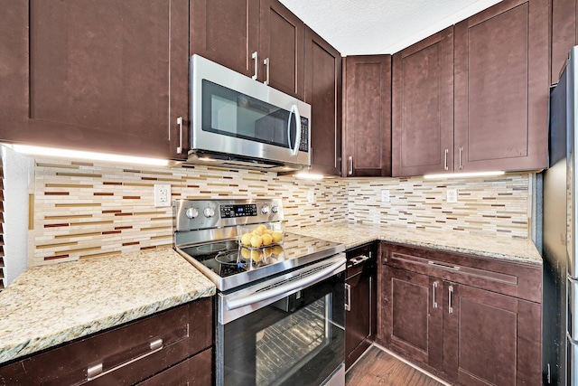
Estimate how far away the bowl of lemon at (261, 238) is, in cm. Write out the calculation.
Edges: (239, 241), (282, 231)
Actual size ~ 23.8 cm
Apparent size = sqrt((282 - 239)**2 + (241 - 231)**2) = 44 px
Focal length ~ 240 px
Distance = focal length * actual size / apparent size = 240 * 23.8 / 44 = 129.8 cm
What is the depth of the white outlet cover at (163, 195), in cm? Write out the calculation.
Edges: (162, 184), (162, 207)
Actual size ~ 12.6 cm
Apparent size = 207 - 184 = 23 px
Distance = focal length * actual size / apparent size = 240 * 12.6 / 23 = 131.5 cm
